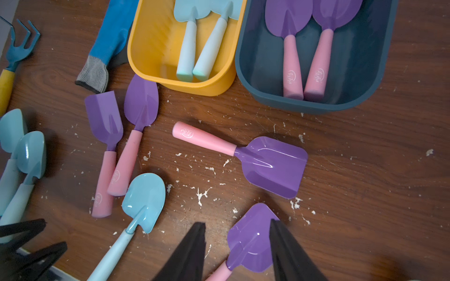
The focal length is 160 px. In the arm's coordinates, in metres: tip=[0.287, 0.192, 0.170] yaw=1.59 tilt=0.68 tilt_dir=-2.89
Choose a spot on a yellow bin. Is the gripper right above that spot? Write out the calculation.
Yellow bin: pixel (157, 35)
Spot straight below the gripper: (249, 197)
Gap right in the image ≈ -0.155 m
Gap up in the image ≈ 0.254 m
Image right, in the arm's axes = (cos(yaw), sin(yaw)) = (cos(1.59), sin(1.59)) = (-0.019, 1.000)
Image up, in the arm's axes = (-sin(yaw), cos(yaw)) = (-1.000, -0.019)
Move = gap right · image right + gap up · image up = -0.155 · (-0.019, 1.000) + 0.254 · (-1.000, -0.019) = (-0.251, -0.160) m
Goal = tip + move = (0.287, 0.192) + (-0.251, -0.160) = (0.036, 0.032) m
Distance to move = √((-0.251)² + (-0.160)²) = 0.298 m
Lined up (within 0.02 m)? 0.298 ≥ 0.02, so no
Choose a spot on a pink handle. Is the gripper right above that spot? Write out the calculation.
Pink handle: pixel (185, 132)
Spot straight below the gripper: (249, 197)
Gap right in the image ≈ -0.097 m
Gap up in the image ≈ 0.092 m
Image right, in the arm's axes = (cos(yaw), sin(yaw)) = (cos(1.59), sin(1.59)) = (-0.019, 1.000)
Image up, in the arm's axes = (-sin(yaw), cos(yaw)) = (-1.000, -0.019)
Move = gap right · image right + gap up · image up = -0.097 · (-0.019, 1.000) + 0.092 · (-1.000, -0.019) = (-0.090, -0.099) m
Goal = tip + move = (0.287, 0.192) + (-0.090, -0.099) = (0.197, 0.093) m
Distance to move = √((-0.090)² + (-0.099)²) = 0.134 m
Lined up (within 0.02 m)? 0.134 ≥ 0.02, so no
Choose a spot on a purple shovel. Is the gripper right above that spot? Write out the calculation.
Purple shovel: pixel (333, 13)
Spot straight below the gripper: (249, 197)
Gap right in the image ≈ 0.130 m
Gap up in the image ≈ 0.255 m
Image right, in the arm's axes = (cos(yaw), sin(yaw)) = (cos(1.59), sin(1.59)) = (-0.019, 1.000)
Image up, in the arm's axes = (-sin(yaw), cos(yaw)) = (-1.000, -0.019)
Move = gap right · image right + gap up · image up = 0.130 · (-0.019, 1.000) + 0.255 · (-1.000, -0.019) = (-0.257, 0.125) m
Goal = tip + move = (0.287, 0.192) + (-0.257, 0.125) = (0.030, 0.317) m
Distance to move = √((-0.257)² + 0.125²) = 0.286 m
Lined up (within 0.02 m)? 0.286 ≥ 0.02, so no
